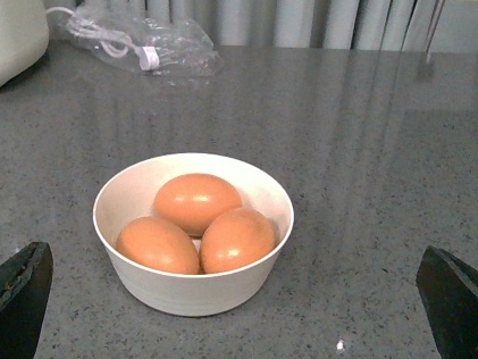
width of the egg at pixel (240, 236)?
1) 0.01 meters
2) 0.02 meters
3) 0.05 meters
3) 0.05 meters
Before I do anything, I need to know how wide the white bowl is.
1) 0.11 meters
2) 0.24 meters
3) 0.51 meters
1) 0.11 meters
